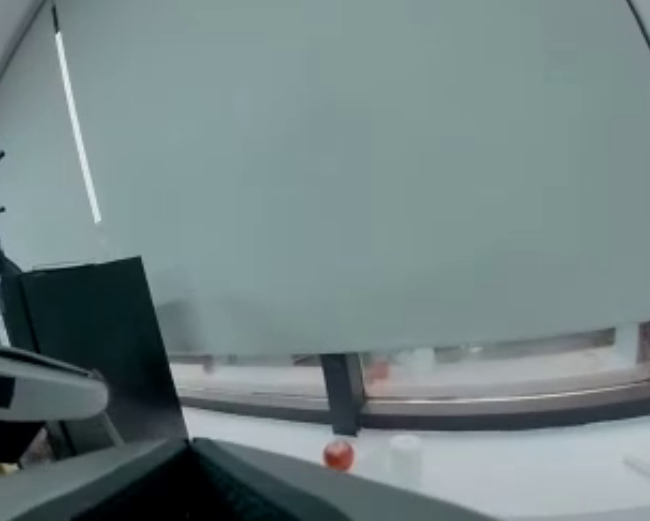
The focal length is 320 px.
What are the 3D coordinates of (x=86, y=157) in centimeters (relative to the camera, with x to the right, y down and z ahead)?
(-93.7, -45.7, 106.3)

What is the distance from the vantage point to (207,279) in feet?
3.16

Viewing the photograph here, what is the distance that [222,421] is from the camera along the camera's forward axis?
1.08 meters

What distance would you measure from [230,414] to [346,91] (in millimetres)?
1126

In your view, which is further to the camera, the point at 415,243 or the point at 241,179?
the point at 241,179

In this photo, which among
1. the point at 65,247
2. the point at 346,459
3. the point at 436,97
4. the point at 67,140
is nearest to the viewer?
the point at 436,97

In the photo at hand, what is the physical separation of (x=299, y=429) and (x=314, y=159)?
0.81 m

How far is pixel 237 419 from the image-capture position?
1.09 m

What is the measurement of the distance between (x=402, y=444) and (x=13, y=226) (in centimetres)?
232.0

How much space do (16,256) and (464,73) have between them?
2418 mm

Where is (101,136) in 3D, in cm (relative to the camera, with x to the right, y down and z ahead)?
(-81.9, -51.4, 101.6)

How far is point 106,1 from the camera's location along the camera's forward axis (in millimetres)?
899

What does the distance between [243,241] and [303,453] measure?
0.64 metres

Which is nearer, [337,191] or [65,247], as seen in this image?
[337,191]

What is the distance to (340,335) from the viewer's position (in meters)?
0.85

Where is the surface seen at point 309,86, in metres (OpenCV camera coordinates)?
(-0.016, -0.421, 0.770)

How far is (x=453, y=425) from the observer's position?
0.88 m

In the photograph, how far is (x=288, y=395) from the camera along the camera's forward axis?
1133mm

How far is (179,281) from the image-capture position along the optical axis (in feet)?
3.29

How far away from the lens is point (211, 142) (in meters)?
0.88

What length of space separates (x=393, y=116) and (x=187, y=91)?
1.967 feet

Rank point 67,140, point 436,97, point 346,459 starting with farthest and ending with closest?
point 67,140, point 346,459, point 436,97

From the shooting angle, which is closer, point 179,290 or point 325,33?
point 325,33
